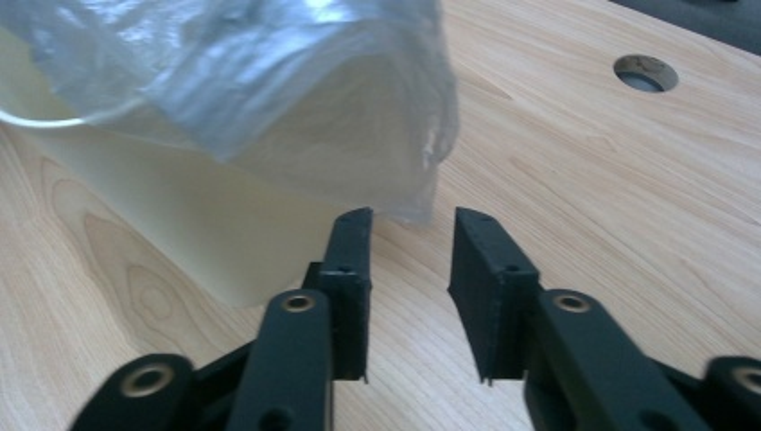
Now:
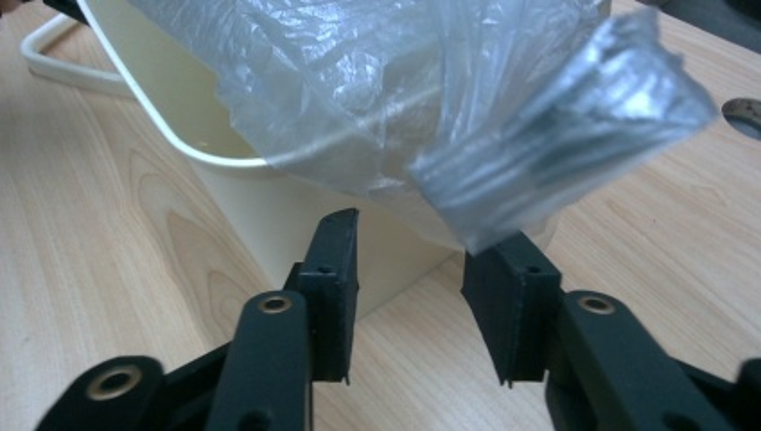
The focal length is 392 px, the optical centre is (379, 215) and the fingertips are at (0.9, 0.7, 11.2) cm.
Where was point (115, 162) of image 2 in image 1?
[26, 172]
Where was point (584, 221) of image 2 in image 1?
[489, 179]
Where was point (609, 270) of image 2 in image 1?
[512, 220]
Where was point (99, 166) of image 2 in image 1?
[8, 176]
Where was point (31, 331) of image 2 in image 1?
out of view
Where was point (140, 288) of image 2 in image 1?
[57, 290]
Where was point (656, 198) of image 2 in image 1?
[554, 151]
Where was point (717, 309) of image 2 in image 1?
[608, 245]
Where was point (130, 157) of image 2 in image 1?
[41, 165]
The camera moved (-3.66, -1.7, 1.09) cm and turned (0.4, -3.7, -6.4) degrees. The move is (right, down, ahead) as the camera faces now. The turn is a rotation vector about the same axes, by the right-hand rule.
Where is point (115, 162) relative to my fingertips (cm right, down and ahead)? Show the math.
Match in image 1: (26, 172)
Lens distortion: small
Corrected for the turn = (26, 172) rotated by (-0.4, 3.7, 6.4) degrees = (76, 141)
Shift in x = 76 - 115 = -39 px
Pixels from centre = 76 - 379 = -303 px
Depth = (focal length * move right - pixels from centre * move ahead) / shift = (392 * (-3.66) - (-303) * 1.09) / (-39) = (-1434.72 - (-330.27)) / (-39) = -1104.45 / (-39) = 28.3 cm
Right of the camera: about -19.3 cm
Down from the camera: about -3.8 cm
From the fingertips = (right, down, depth) - fingertips = (-19.3, -3.8, 28.3) - (0.9, 0.7, 11.2) = (-20.2, -4.5, 17.1) cm
Would the fingertips close on that exact spot? no
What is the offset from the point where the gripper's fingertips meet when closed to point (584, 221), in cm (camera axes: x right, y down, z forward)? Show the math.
Match in image 1: (489, 179)
Lens distortion: small
Corrected for the turn = (489, 179) rotated by (-0.4, 3.7, 6.4) degrees = (520, 195)
Shift in x = 520 - 584 = -64 px
Pixels from centre = 520 - 379 = 141 px
Depth = (focal length * move right - pixels from centre * move ahead) / shift = (392 * (-3.66) - 141 * 1.09) / (-64) = (-1434.72 - 153.69) / (-64) = -1588.41 / (-64) = 24.8 cm
Right of the camera = (x - centre x) * depth / focal length = (584 - 379) * 24.8 / 392 = 13.0 cm
Down from the camera = (y - centre y) * depth / focal length = (221 - 215) * 24.8 / 392 = 0.4 cm
From the fingertips = (right, down, depth) - fingertips = (13.0, 0.4, 24.8) - (0.9, 0.7, 11.2) = (12.1, -0.3, 13.6) cm
Would the fingertips close on that exact spot? no
